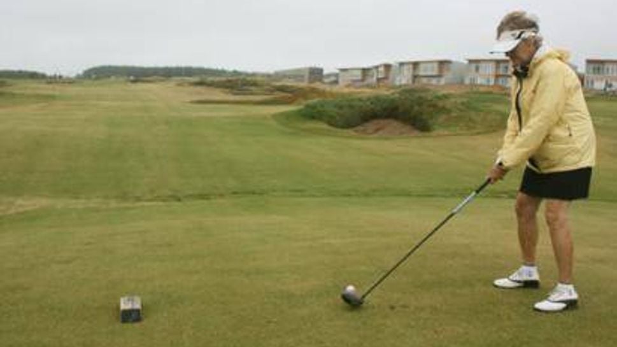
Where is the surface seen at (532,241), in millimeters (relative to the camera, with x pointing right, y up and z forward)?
(2035, -619, 6926)

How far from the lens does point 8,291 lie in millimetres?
6902

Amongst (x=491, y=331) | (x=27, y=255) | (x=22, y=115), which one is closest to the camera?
(x=491, y=331)

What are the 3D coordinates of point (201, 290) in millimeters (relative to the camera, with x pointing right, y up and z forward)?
(-945, -1035, 6738)

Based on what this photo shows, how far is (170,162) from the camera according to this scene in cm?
2128

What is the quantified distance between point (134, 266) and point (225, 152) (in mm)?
15545

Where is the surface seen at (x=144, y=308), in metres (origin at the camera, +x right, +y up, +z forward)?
(-1.35, -1.11, 6.27)

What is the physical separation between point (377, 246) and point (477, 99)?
142 ft

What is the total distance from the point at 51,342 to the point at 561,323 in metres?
3.84

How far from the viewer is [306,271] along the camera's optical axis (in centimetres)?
739

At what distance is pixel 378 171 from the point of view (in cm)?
2048

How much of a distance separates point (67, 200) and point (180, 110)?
2538 centimetres

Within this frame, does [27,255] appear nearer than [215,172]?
Yes

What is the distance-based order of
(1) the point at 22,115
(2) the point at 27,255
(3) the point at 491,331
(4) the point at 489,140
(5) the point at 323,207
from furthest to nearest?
(1) the point at 22,115, (4) the point at 489,140, (5) the point at 323,207, (2) the point at 27,255, (3) the point at 491,331

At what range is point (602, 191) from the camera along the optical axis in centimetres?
1794

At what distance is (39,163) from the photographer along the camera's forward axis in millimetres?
20891

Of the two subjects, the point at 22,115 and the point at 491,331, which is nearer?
the point at 491,331

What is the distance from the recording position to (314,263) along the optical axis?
7.75 meters

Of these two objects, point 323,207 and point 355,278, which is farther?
point 323,207

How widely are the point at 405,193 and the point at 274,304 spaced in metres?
11.1

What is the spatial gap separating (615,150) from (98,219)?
65.1 ft

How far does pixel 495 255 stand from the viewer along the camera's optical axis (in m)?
8.30

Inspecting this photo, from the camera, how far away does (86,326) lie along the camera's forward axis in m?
5.84
